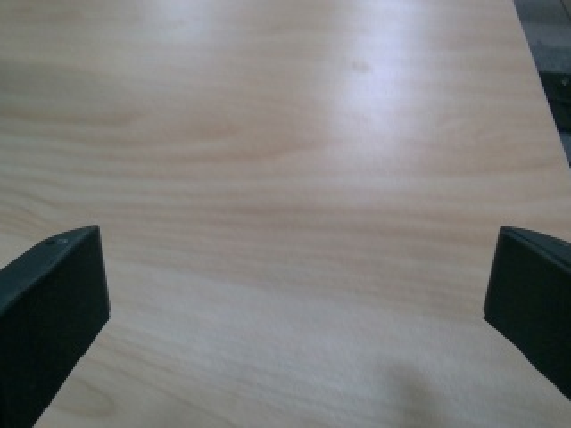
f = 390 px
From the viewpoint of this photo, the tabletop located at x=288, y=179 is 16.9cm away.
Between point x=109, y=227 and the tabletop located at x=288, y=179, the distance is 7.6cm.
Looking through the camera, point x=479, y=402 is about 11.7cm away.
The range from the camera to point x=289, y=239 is 15.0cm.
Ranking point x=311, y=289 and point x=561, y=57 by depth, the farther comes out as point x=561, y=57.
